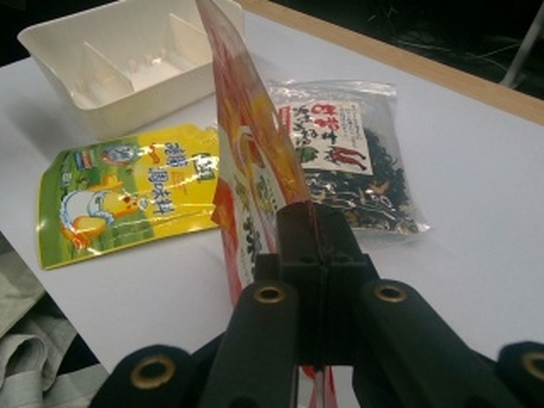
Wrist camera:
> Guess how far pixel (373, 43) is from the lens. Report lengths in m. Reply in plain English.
About 0.619 m.
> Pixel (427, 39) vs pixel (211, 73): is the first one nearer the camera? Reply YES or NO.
NO
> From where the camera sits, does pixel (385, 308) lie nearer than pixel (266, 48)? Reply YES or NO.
YES
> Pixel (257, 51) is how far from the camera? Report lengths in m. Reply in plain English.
It's about 0.562 m away.
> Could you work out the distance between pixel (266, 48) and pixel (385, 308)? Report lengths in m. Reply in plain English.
~0.567 m
